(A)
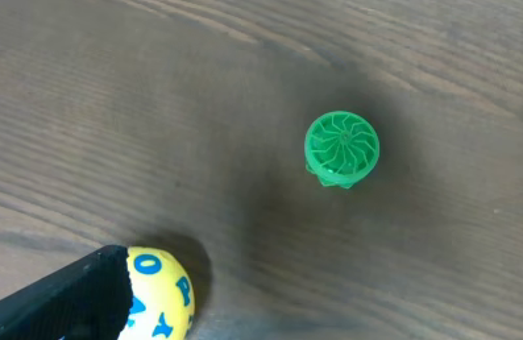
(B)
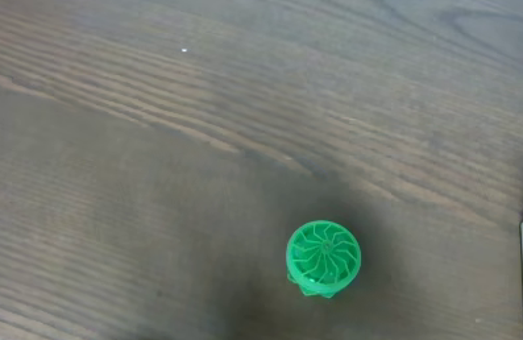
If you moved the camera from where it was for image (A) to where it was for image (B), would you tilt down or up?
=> up
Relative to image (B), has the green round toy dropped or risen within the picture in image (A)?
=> risen
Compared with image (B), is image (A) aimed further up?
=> no
